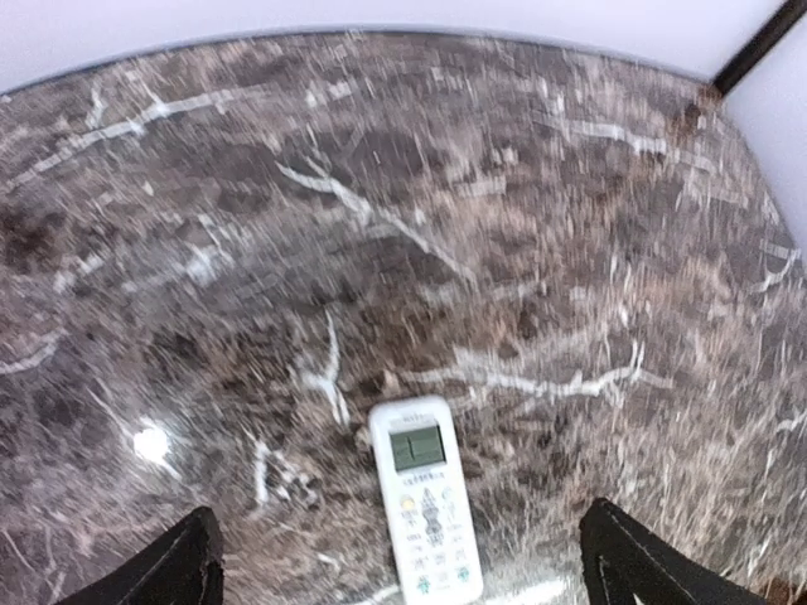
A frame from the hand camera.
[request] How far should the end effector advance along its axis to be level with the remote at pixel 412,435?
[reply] approximately 0.130 m
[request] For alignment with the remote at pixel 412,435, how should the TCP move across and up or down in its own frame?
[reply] 0.008 m to the right; 0.082 m down
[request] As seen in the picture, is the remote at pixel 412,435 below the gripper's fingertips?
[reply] no
